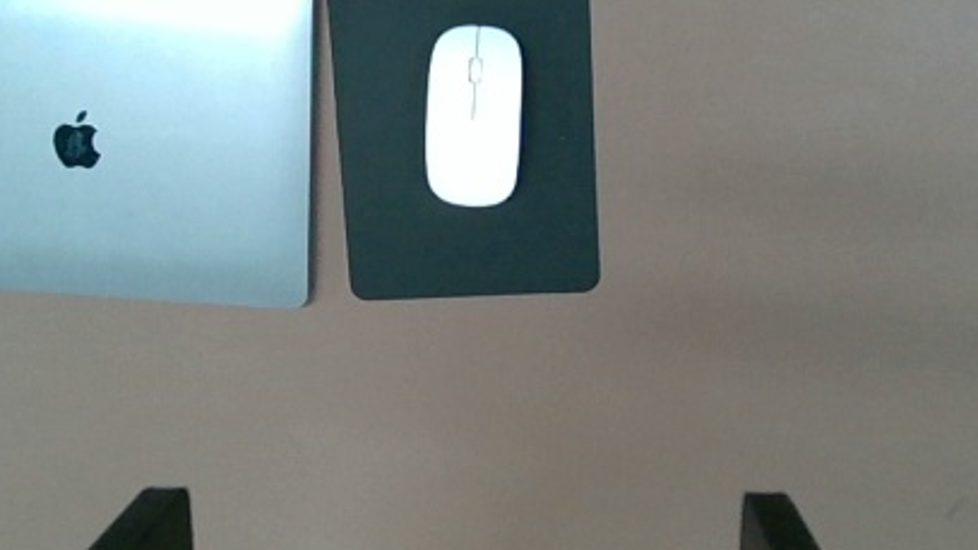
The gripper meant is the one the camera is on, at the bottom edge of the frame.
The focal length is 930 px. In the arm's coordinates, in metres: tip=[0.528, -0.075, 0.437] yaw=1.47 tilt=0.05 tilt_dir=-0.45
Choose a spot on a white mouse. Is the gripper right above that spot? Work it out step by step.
White mouse: at (476, 58)
Spot straight below the gripper: (519, 195)
Offset right in the picture ≈ -0.023 m
Offset up in the picture ≈ 0.088 m
Picture right, in the arm's axes = (cos(yaw), sin(yaw)) = (cos(1.47), sin(1.47)) = (0.101, 0.995)
Picture up, in the arm's axes = (-sin(yaw), cos(yaw)) = (-0.995, 0.101)
Move = offset right × picture right + offset up × picture up = -0.023 × (0.101, 0.995) + 0.088 × (-0.995, 0.101) = (-0.090, -0.014) m
New position = tip + move = (0.528, -0.075) + (-0.090, -0.014) = (0.438, -0.089) m
Distance to move = √((-0.090)² + (-0.014)²) = 0.091 m
Lined up (within 0.02 m)? 0.091 ≥ 0.02, so no
